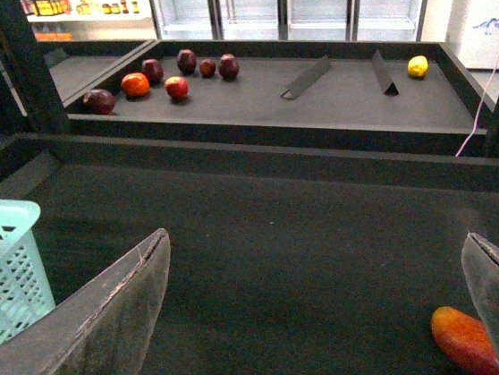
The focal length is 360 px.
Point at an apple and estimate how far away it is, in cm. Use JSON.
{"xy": [177, 88], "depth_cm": 116.1}
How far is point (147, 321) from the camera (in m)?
0.086
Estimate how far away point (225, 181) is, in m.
0.810
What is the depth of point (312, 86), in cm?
125.4
